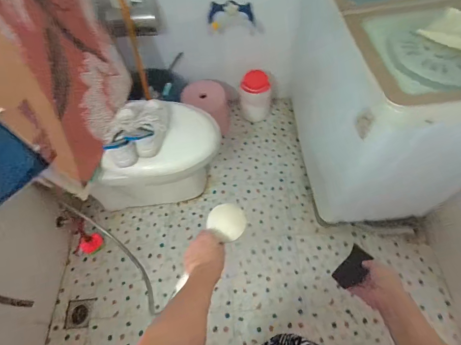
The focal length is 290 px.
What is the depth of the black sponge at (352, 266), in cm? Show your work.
Endpoints: (366, 252), (341, 287)
True size ≈ 9.7 cm
Size in pixels = sqrt((366 - 341)^2 + (287 - 252)^2) = 43 px
Distance = focal length * true size / size in pixels = 290 * 9.7 / 43 = 65.4 cm
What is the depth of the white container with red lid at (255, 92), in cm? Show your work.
Endpoints: (254, 69), (254, 123)
True size ≈ 29.8 cm
Size in pixels = 123 - 69 = 54 px
Distance = focal length * true size / size in pixels = 290 * 29.8 / 54 = 160.0 cm
